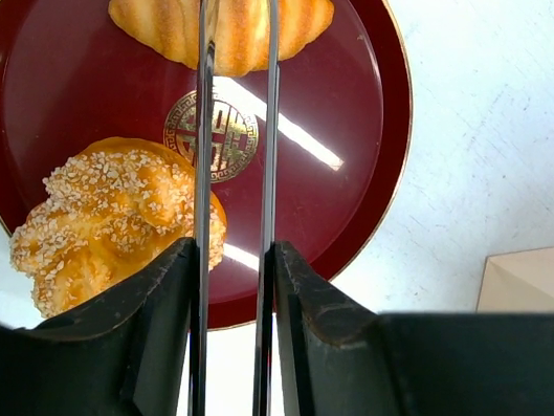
camera to the point at (103, 331) distance pls -> 2.6 inches
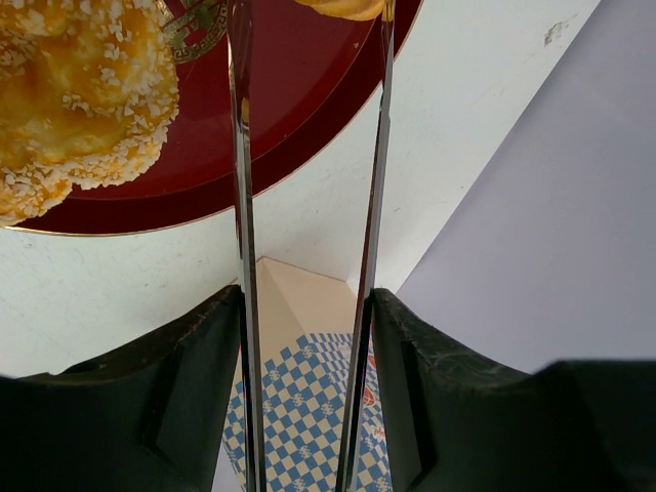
camera to the point at (60, 253) distance pls -> 11.6 inches
